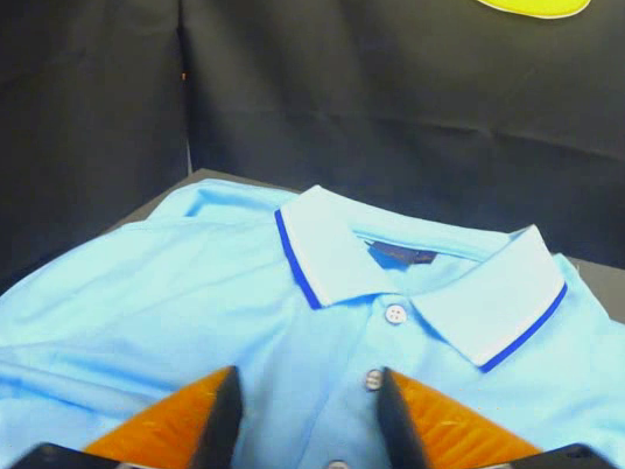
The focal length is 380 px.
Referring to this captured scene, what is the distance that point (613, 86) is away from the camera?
1.557 feet

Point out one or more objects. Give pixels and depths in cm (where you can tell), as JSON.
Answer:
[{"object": "black cloth wall", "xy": [30, 50], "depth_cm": 40.4}, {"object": "small dark tag", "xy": [401, 253]}, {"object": "light blue polo shirt", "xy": [170, 319]}]

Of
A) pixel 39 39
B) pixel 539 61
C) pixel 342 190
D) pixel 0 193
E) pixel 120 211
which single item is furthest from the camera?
pixel 342 190

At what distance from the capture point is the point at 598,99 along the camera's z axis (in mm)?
503

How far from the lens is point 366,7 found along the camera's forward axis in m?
0.545

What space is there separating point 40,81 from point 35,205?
0.789ft

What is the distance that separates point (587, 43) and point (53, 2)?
906 millimetres

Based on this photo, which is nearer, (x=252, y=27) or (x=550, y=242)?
(x=252, y=27)

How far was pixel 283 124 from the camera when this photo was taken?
67.4 centimetres

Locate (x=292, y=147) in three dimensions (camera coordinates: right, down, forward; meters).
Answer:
(-0.039, -0.187, 0.700)

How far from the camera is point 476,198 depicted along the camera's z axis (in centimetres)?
70.1

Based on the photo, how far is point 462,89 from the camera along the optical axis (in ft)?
1.957

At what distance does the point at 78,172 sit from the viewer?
0.565 m

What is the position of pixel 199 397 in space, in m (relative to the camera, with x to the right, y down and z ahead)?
(-0.039, 0.064, 0.116)

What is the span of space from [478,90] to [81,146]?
27.59 inches

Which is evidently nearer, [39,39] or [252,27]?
[39,39]

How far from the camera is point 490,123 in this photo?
2.015 ft

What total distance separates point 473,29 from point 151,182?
671mm
